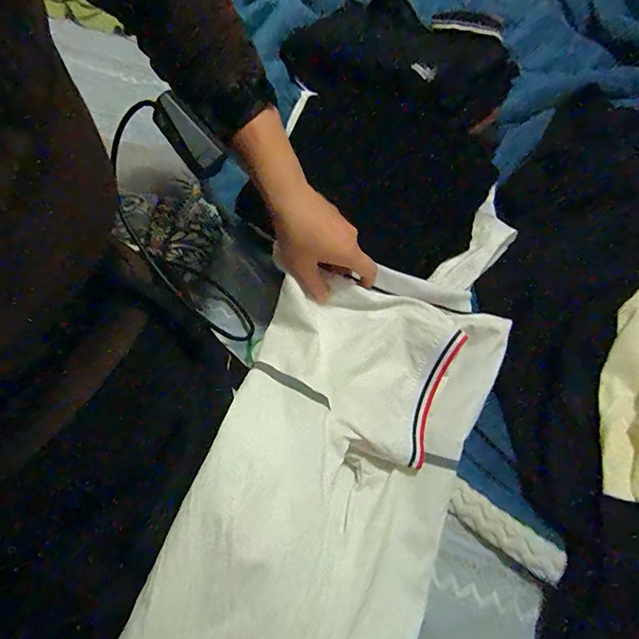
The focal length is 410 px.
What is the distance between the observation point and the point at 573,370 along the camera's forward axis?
1.470 feet

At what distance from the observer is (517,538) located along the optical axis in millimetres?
396

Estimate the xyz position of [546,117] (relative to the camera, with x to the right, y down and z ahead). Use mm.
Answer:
(345, -307, 630)

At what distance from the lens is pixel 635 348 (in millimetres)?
444

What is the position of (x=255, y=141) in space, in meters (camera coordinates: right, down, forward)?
(-0.057, -0.158, 0.368)

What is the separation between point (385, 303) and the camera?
449 mm

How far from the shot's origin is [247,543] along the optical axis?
325mm

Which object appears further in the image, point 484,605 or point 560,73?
point 560,73

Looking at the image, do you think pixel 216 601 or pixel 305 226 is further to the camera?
pixel 305 226

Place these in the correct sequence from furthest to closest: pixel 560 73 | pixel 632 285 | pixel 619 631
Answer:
pixel 560 73
pixel 632 285
pixel 619 631

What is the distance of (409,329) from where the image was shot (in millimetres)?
436

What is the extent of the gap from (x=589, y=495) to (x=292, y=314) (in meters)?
0.34

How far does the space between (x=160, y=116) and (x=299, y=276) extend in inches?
7.68

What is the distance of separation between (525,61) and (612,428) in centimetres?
54.6

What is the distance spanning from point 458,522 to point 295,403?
211mm

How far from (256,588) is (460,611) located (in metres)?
0.21

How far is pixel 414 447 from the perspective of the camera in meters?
0.41

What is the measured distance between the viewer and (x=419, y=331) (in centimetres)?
43.3

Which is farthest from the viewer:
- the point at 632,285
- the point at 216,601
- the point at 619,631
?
the point at 632,285

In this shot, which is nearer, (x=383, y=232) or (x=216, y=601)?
(x=216, y=601)

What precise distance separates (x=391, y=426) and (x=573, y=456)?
18.5 centimetres

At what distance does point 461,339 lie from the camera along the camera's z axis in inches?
17.02

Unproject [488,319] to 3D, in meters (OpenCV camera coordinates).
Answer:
(0.180, 0.000, 0.444)
